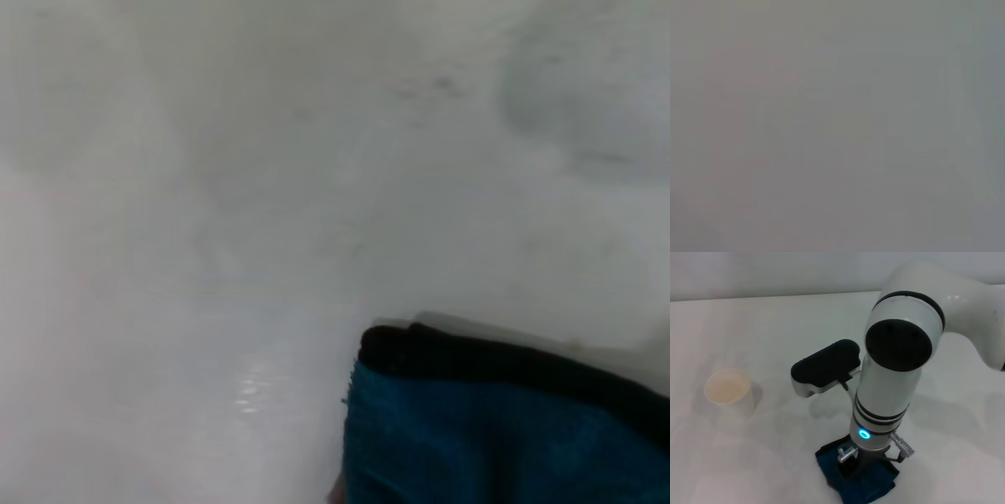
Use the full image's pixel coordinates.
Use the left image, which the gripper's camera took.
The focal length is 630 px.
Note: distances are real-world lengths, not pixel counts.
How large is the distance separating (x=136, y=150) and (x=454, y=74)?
4.36 inches

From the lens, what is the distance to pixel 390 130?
0.206 metres

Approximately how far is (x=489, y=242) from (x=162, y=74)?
0.405ft

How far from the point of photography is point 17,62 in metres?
0.229

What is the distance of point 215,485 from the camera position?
23.5 cm

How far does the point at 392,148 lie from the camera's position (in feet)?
0.678

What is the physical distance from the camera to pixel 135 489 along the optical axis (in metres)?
0.242

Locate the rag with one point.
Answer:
(501,430)

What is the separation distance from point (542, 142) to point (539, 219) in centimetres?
2.4

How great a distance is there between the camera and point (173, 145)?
220 mm

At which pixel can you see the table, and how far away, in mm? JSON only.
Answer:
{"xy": [210, 210], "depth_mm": 221}

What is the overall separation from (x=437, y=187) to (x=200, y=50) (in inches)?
3.62

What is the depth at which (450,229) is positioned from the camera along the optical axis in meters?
0.205

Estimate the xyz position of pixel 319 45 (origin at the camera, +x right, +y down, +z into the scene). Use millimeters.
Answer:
(-7, -68, 209)

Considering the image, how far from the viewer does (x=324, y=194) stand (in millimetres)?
212

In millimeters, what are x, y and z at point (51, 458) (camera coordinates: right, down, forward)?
(-112, 79, 248)
